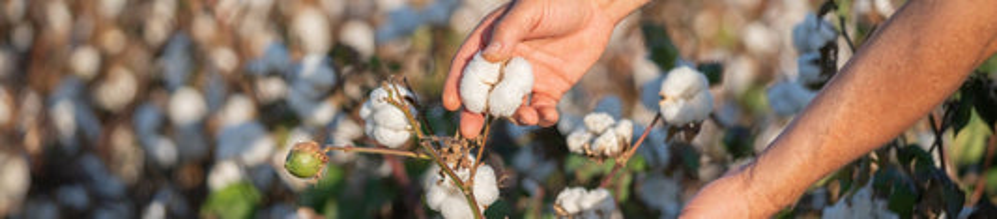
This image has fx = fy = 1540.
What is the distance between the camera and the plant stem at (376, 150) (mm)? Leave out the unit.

1292

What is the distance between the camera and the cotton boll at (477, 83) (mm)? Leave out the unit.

1314

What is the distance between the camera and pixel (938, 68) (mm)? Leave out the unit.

1201

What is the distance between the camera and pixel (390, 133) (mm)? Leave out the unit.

1475

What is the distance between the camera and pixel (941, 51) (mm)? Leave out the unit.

1193

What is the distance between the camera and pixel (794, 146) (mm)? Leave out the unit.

1272

